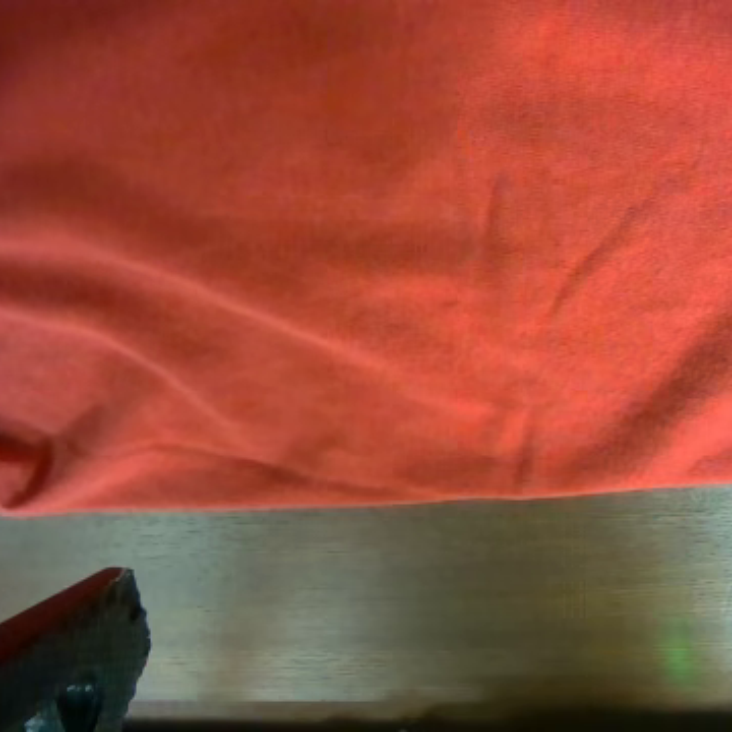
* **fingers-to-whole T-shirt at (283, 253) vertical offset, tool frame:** Up by 2.4 cm.
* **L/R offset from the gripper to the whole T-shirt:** Left by 4.6 cm.
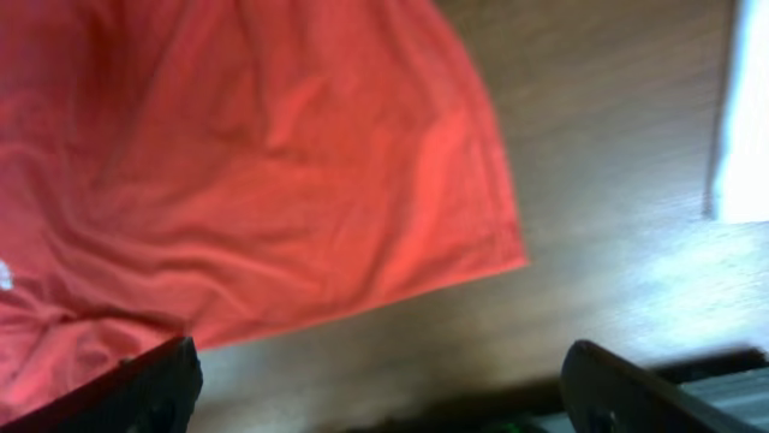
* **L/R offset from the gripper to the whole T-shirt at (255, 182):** Left by 11.2 cm.
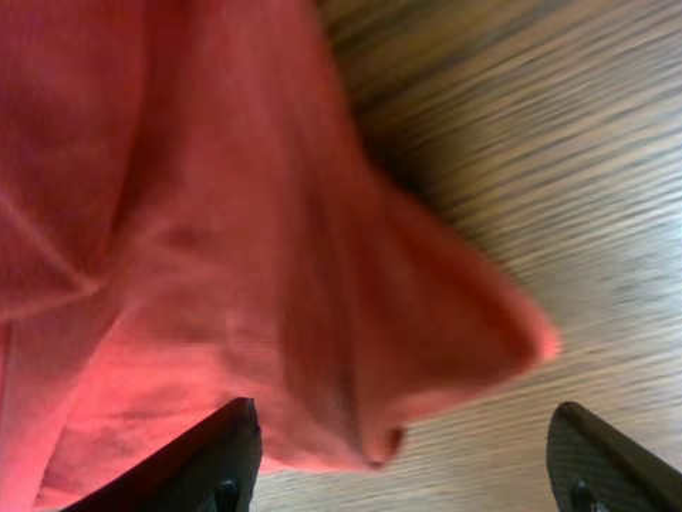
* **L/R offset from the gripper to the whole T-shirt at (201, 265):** Left by 4.4 cm.
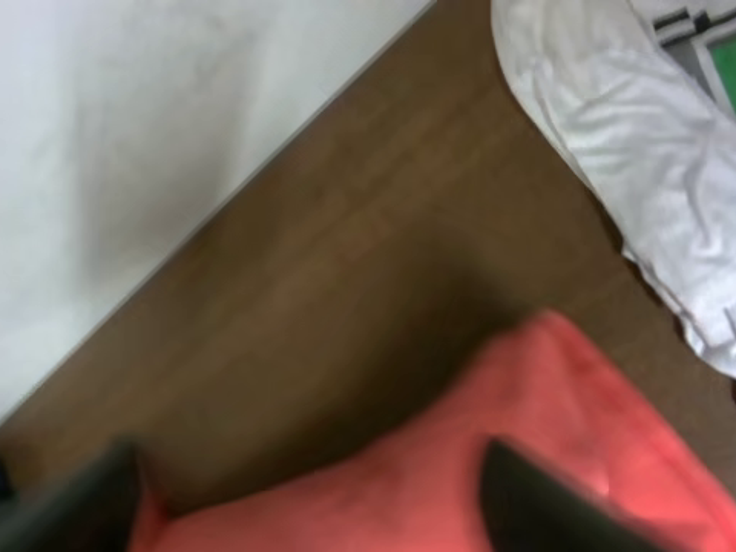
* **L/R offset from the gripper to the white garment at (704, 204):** Right by 25.1 cm.
